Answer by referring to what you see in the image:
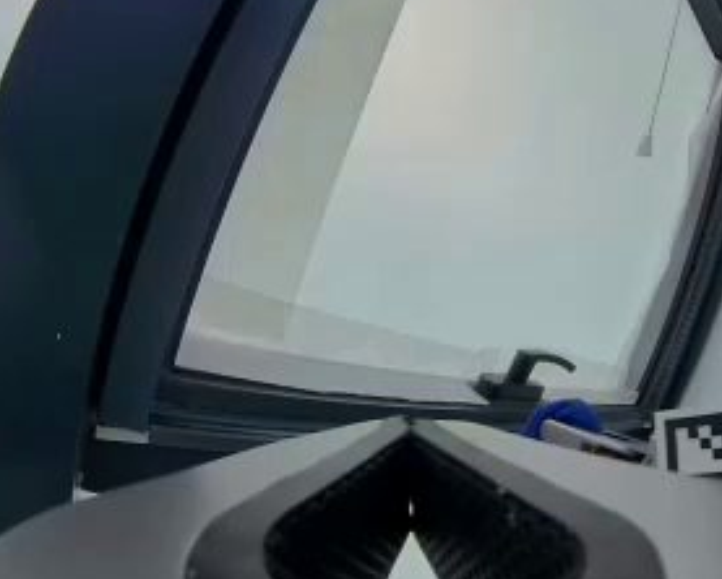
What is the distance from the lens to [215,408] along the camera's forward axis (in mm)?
271

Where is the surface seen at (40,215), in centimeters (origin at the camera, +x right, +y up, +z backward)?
(-14.1, 2.7, -14.8)

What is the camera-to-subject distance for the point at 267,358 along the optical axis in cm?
32.5

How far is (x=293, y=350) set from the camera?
35.2 cm

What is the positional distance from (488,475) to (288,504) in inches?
1.61

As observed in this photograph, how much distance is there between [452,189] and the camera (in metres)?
0.363

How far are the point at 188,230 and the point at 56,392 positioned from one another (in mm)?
108

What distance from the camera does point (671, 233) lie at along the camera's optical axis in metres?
0.590

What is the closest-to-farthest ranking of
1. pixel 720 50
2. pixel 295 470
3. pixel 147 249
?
pixel 295 470, pixel 147 249, pixel 720 50

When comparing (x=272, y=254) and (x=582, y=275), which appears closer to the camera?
(x=272, y=254)

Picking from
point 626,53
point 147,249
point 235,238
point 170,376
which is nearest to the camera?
point 147,249

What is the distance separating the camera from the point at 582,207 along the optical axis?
1.490 ft

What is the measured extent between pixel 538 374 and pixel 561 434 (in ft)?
0.648

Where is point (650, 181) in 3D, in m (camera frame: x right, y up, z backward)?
(0.462, 0.161, -0.512)

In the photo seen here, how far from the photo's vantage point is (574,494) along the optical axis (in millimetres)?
67

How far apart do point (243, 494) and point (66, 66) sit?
0.570 feet

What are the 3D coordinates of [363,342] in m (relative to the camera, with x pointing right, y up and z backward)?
(0.002, -0.052, -0.381)

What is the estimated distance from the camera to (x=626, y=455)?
276 mm

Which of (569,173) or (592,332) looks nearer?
(569,173)

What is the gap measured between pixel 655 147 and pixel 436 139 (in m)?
0.435

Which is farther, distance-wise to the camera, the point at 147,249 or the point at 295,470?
the point at 147,249

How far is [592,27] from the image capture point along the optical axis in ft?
1.199

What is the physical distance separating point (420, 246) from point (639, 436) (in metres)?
0.612
